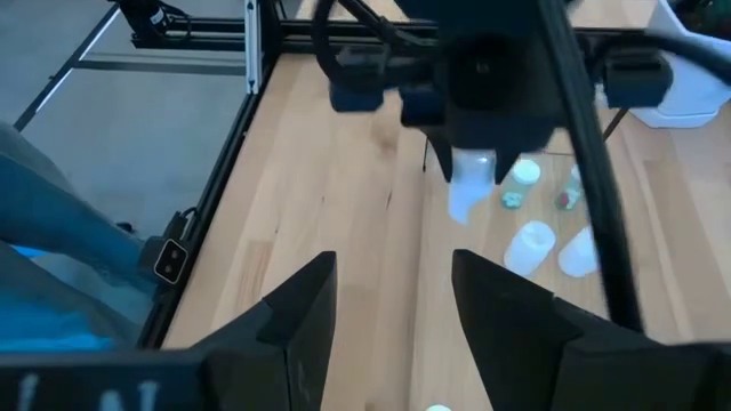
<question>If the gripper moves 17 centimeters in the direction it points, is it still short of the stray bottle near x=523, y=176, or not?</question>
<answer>yes</answer>
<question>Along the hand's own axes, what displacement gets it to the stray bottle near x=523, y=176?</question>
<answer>Shift 14.9 centimeters to the right, 5.0 centimeters down and 26.5 centimeters forward.</answer>
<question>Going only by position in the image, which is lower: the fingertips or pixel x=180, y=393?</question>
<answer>In the image, pixel x=180, y=393 appears lower than the fingertips.</answer>
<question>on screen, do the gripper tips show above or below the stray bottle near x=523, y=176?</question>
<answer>In the photo, the gripper tips are below the stray bottle near x=523, y=176.</answer>
